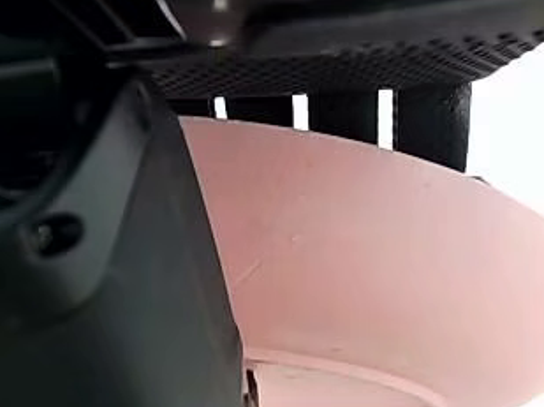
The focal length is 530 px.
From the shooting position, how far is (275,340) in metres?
0.088

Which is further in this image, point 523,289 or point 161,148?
point 523,289

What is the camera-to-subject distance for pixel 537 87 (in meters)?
0.498

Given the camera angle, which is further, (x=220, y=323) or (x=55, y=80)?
(x=220, y=323)

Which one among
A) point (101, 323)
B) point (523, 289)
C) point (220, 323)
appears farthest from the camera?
point (523, 289)

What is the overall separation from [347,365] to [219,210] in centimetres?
3.6

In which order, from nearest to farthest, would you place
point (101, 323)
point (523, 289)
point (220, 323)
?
1. point (101, 323)
2. point (220, 323)
3. point (523, 289)

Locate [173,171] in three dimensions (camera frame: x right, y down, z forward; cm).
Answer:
(-1.1, -0.4, 6.3)

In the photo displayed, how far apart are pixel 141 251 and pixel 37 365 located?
1.4cm

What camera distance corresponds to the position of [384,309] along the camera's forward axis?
0.089 meters

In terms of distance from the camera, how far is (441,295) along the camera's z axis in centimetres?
9.0

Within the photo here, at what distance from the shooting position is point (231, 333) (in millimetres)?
78

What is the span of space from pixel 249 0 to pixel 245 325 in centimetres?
5.1

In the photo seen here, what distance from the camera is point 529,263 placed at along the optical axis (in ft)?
0.308

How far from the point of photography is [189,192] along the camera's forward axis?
6.7cm

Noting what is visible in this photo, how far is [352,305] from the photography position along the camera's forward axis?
0.088m

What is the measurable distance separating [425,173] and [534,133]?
450mm

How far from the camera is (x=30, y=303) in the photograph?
4.8cm

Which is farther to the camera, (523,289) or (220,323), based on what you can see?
(523,289)

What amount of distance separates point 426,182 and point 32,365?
62 mm

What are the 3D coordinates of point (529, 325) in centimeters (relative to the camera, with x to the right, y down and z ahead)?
(4.9, 2.3, 9.9)

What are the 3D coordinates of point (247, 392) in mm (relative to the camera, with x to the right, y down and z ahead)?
(-4, 34, 94)
